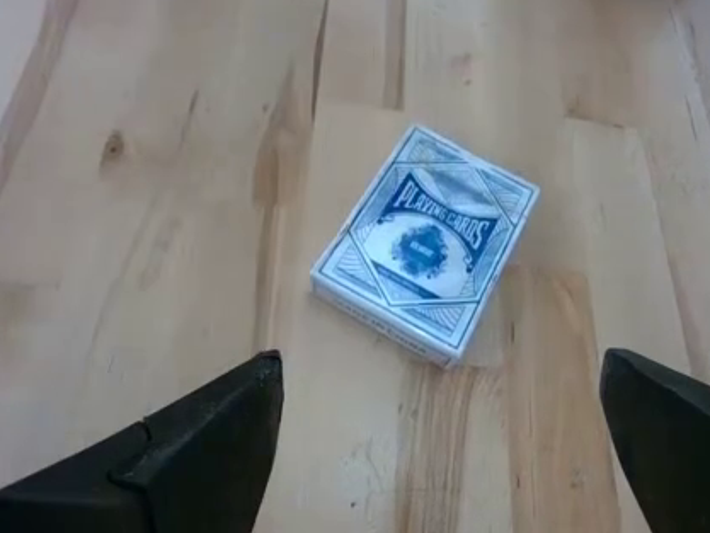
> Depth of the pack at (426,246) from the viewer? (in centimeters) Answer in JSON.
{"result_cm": 22.2}
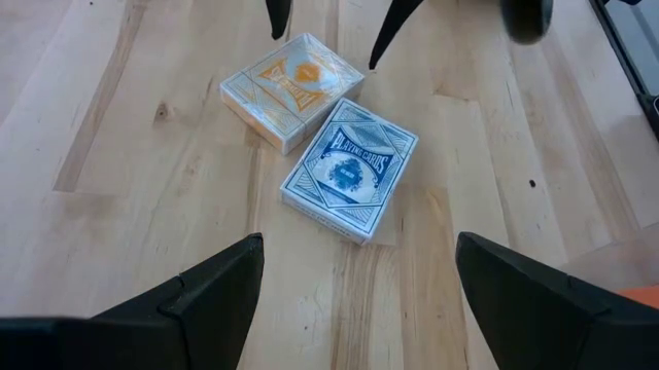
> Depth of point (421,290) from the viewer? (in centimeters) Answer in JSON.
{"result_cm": 21.7}
